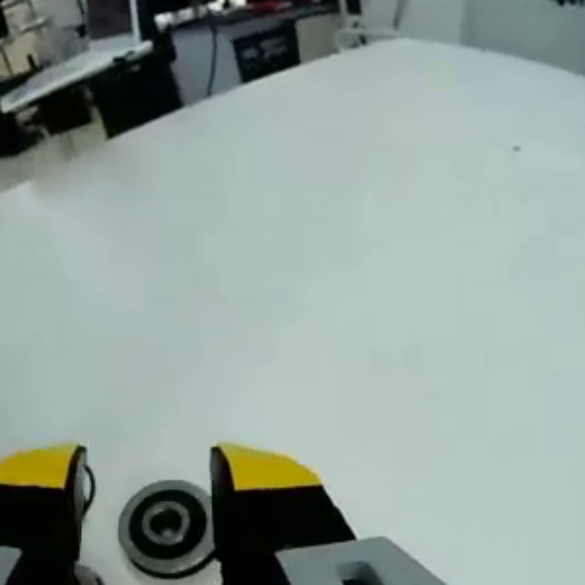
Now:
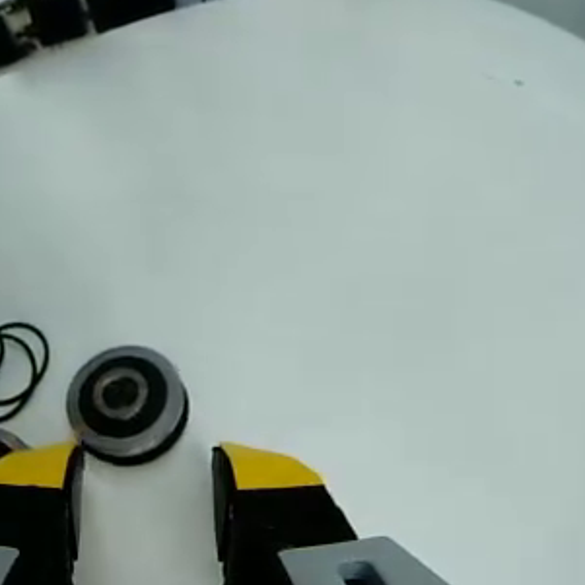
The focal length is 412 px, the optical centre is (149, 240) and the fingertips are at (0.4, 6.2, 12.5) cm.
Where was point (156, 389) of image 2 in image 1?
[196, 518]
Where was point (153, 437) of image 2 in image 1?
[196, 556]
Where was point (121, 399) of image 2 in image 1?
[166, 525]
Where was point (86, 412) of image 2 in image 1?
[136, 537]
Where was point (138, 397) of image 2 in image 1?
[182, 526]
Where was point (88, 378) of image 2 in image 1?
[137, 508]
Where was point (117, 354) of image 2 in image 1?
[160, 488]
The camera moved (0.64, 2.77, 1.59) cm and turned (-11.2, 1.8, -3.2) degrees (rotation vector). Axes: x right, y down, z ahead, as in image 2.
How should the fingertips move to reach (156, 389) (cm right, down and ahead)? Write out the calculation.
In image 1: (196, 518)
Lens distortion: too large to triangulate
Depth by eye ≈ 13.3 cm
Right of the camera ≈ 0.2 cm
Down from the camera ≈ 5.0 cm
Offset = (right, down, depth) − fingertips = (0.2, 5.0, 13.3) − (0.4, 6.2, 12.5) = (-0.2, -1.2, 0.8) cm
Between the fingers? maybe
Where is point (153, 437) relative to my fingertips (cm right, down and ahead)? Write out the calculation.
In image 1: (196, 556)
Lens distortion: too large to triangulate
Depth by eye ≈ 12.3 cm
Right of the camera ≈ 0.1 cm
Down from the camera ≈ 6.4 cm
Offset = (right, down, depth) − fingertips = (0.1, 6.4, 12.3) − (0.4, 6.2, 12.5) = (-0.3, 0.2, -0.2) cm
Between the fingers? yes
